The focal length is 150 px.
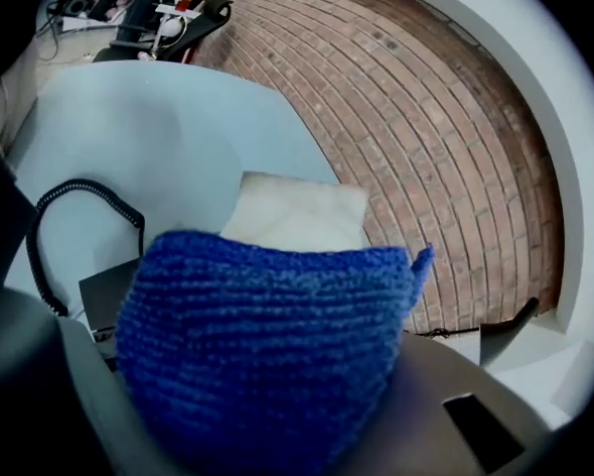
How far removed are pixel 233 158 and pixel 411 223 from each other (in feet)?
1.738

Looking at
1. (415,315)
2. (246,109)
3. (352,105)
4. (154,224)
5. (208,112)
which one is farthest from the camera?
(415,315)

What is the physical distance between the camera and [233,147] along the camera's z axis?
0.258 metres

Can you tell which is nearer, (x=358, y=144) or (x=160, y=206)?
(x=160, y=206)

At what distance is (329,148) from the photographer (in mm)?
510

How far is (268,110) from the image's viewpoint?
1.285 feet

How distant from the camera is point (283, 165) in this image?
34.6 centimetres

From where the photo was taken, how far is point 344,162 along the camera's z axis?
19.55 inches

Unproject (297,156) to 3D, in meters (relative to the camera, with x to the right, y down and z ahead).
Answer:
(0.003, -0.232, 0.402)

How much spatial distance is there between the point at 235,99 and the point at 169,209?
375 millimetres

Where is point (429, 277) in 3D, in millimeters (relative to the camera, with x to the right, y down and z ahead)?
(461, 141, 430)

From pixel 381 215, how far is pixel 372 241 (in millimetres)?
103

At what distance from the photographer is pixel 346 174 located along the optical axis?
50.8 cm

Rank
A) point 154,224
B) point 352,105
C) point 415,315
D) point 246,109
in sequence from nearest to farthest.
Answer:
point 154,224
point 246,109
point 352,105
point 415,315

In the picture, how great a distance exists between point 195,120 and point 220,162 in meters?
0.116

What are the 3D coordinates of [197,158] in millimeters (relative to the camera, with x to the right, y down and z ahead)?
(-161, -128, 202)

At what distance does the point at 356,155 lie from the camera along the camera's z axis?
46.3 cm

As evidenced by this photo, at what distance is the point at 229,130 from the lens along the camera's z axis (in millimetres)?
264

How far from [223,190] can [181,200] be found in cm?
6.7

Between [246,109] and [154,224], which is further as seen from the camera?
[246,109]

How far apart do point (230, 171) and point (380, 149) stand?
45.3cm

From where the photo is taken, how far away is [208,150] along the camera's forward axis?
0.220 meters

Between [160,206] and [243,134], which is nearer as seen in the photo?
[160,206]
